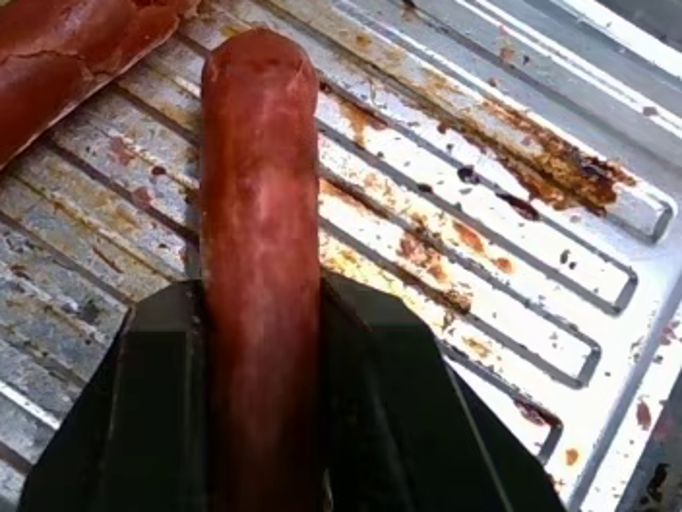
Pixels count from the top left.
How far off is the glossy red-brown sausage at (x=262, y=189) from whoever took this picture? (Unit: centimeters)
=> 9.0 cm
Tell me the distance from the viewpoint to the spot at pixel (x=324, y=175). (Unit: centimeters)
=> 12.3 cm
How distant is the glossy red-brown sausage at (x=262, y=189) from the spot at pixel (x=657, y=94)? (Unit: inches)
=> 3.4 in
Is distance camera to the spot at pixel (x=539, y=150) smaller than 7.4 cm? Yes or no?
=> no
